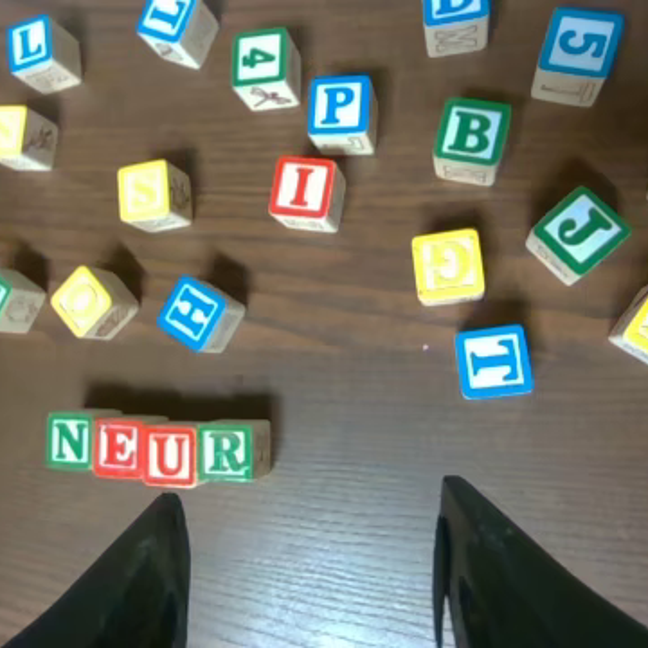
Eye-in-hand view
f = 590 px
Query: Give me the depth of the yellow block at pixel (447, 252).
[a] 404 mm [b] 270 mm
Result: b
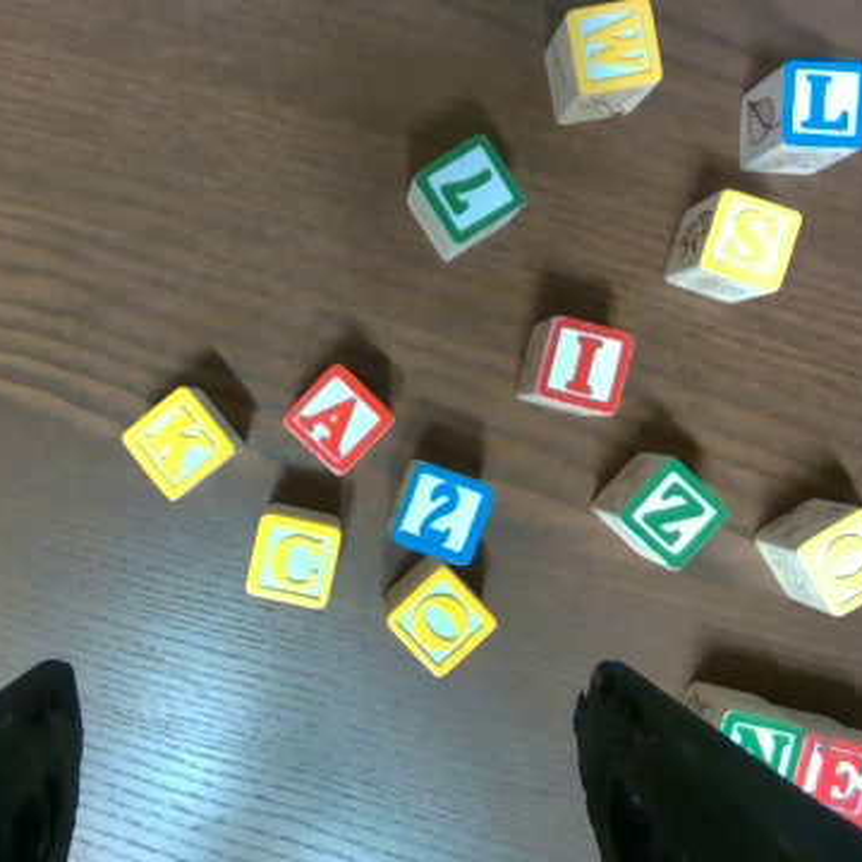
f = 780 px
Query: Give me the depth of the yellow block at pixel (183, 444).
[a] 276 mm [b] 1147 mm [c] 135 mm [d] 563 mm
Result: a
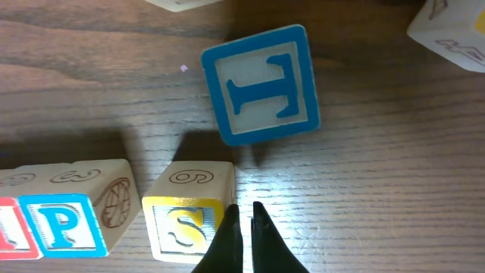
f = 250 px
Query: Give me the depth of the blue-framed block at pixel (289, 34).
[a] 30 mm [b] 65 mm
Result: b
